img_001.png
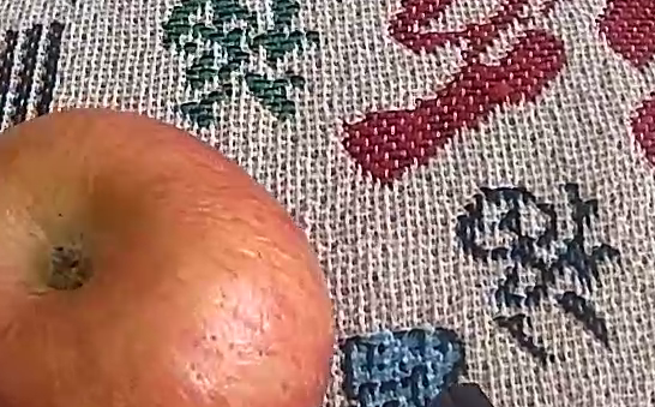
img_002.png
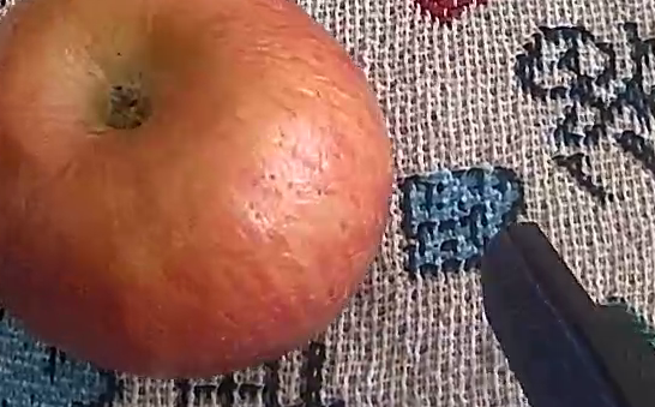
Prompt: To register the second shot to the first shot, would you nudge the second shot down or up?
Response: down

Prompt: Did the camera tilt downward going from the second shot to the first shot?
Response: no

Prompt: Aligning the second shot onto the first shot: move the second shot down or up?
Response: down

